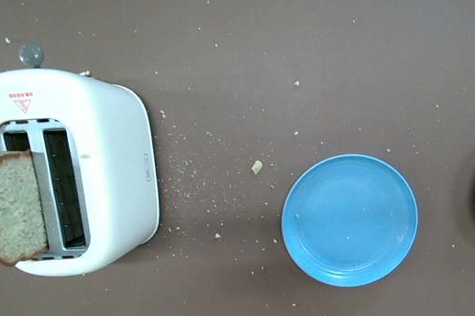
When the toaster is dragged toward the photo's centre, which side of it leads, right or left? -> right
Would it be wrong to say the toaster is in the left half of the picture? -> no
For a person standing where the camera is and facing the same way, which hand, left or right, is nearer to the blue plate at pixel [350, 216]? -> right
